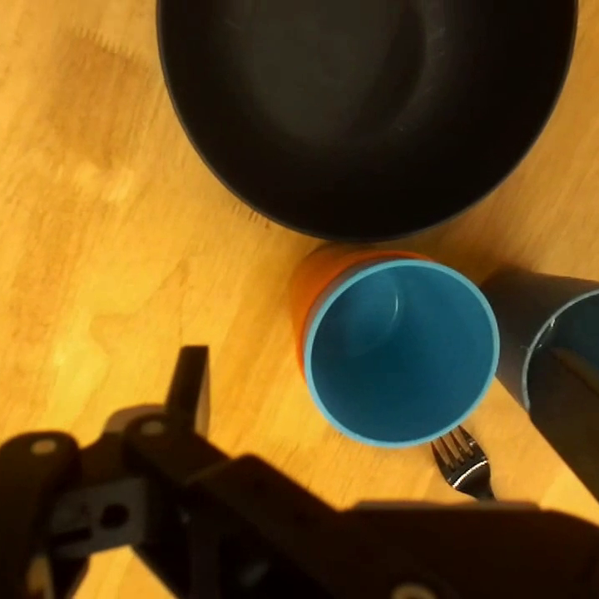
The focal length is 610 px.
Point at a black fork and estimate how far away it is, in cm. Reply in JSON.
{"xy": [462, 460], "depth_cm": 36.3}
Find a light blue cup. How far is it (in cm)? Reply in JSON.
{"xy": [399, 346], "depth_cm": 31.5}
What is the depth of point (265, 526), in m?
0.083
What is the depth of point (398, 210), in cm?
27.8
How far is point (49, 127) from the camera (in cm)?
29.9
